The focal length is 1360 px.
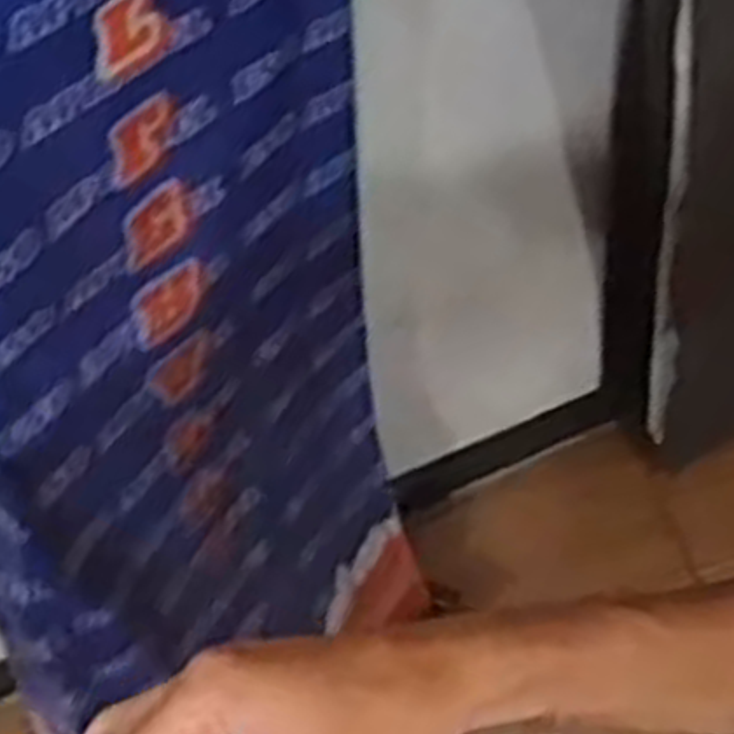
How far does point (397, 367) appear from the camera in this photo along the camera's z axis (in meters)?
1.598

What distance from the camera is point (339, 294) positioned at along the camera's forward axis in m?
1.216

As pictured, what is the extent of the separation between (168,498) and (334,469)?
0.261 meters

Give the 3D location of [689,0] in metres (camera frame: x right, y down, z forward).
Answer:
(0.249, -0.282, 1.019)

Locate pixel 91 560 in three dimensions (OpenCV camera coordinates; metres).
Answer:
(-0.212, 0.148, 1.079)

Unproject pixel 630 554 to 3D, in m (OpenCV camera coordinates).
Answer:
(0.328, 0.232, 1.707)

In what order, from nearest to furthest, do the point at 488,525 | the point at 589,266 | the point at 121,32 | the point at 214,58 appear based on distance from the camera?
the point at 121,32, the point at 214,58, the point at 589,266, the point at 488,525

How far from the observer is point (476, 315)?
1568 mm

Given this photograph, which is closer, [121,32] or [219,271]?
[121,32]

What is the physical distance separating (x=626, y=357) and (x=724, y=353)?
11.8 cm

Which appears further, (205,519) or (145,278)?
(205,519)

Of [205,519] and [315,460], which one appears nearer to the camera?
[205,519]

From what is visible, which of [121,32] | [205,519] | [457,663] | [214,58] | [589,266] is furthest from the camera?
[589,266]

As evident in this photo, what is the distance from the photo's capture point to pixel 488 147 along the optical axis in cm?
138.1

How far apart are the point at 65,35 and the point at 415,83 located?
1.940ft

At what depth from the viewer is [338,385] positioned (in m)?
1.295

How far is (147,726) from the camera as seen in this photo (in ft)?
1.607

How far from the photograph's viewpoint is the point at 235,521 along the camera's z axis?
1226mm

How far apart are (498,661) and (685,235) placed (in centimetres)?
92.9

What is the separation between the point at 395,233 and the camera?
1.475m

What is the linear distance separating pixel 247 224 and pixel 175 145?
0.150m

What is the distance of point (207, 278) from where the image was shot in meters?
1.029

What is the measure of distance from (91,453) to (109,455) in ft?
0.064
